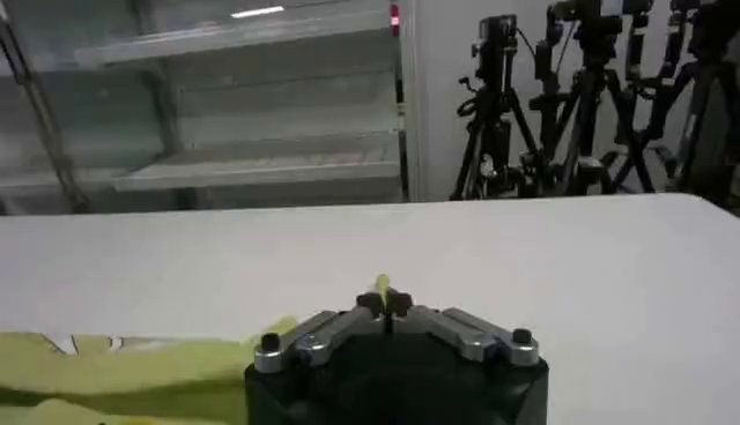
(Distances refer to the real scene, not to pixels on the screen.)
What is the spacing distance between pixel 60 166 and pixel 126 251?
773 millimetres

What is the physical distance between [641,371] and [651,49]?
4.667 ft

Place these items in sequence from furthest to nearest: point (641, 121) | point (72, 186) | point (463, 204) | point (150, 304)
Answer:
point (641, 121), point (72, 186), point (463, 204), point (150, 304)

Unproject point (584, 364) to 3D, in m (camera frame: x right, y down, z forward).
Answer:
(0.150, 0.103, 0.272)

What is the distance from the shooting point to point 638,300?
328 millimetres

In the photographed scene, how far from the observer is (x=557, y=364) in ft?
0.900

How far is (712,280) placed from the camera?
34.6 centimetres

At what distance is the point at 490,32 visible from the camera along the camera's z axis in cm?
93.7

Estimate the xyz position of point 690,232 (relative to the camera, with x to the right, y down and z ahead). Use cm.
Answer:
(35.4, 1.4, 42.3)

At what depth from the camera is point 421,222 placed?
517 mm

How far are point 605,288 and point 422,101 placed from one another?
3.747ft

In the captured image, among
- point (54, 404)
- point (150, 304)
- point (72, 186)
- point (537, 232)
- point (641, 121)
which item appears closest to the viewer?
point (54, 404)

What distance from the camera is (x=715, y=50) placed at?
0.944 m

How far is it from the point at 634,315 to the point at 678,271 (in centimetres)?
9.5

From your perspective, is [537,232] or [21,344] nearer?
[21,344]

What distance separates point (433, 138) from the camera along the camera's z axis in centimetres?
142.4

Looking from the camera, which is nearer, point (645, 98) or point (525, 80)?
point (645, 98)

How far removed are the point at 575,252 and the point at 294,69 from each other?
1.162 meters

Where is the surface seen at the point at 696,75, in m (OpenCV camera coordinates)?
(0.828, -0.371, 0.974)

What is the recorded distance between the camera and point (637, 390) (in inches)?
9.74

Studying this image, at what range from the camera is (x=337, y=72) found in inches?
50.74

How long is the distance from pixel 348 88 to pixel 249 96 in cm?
36.8

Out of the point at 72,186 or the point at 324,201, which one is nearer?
the point at 72,186
